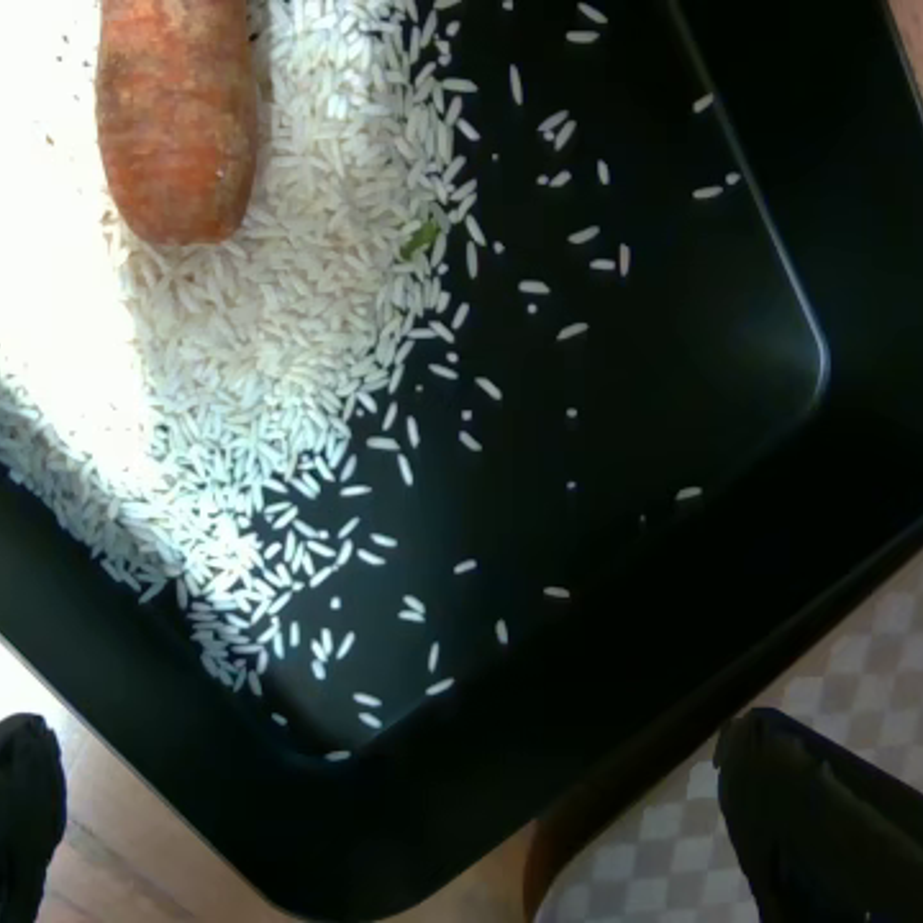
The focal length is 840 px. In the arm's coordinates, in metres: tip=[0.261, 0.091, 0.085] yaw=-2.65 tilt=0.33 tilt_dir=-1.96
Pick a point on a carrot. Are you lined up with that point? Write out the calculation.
Carrot: at (178, 103)
Spot straight below the gripper: (273, 513)
Offset right in the image ~ -0.018 m
Offset up in the image ~ 0.078 m
Image right, in the arm's axes = (cos(yaw), sin(yaw)) = (cos(-2.65), sin(-2.65)) = (-0.882, -0.472)
Image up, in the arm's axes = (-sin(yaw), cos(yaw)) = (0.472, -0.882)
Move = offset right * image right + offset up * image up = -0.018 * (-0.882, -0.472) + 0.078 * (0.472, -0.882) = (0.053, -0.060) m
New position = tip + move = (0.261, 0.091) + (0.053, -0.060) = (0.314, 0.031) m
Length of the move = sqrt(0.053**2 + (-0.060)**2) = 0.080 m
Lined up (within 0.02 m)? 0.080 >= 0.02, so no
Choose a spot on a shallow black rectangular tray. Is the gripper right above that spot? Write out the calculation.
Shallow black rectangular tray: at (798, 362)
Spot straight below the gripper: (273, 513)
Offset right in the image ~ 0.130 m
Offset up in the image ~ 0.030 m
Image right, in the arm's axes = (cos(yaw), sin(yaw)) = (cos(-2.65), sin(-2.65)) = (-0.882, -0.472)
Image up, in the arm's axes = (-sin(yaw), cos(yaw)) = (0.472, -0.882)
Move = offset right * image right + offset up * image up = 0.130 * (-0.882, -0.472) + 0.030 * (0.472, -0.882) = (-0.101, -0.088) m
New position = tip + move = (0.261, 0.091) + (-0.101, -0.088) = (0.160, 0.003) m
Length of the move = sqrt((-0.101)**2 + (-0.088)**2) = 0.134 m
Lined up (within 0.02 m)? 0.134 >= 0.02, so no
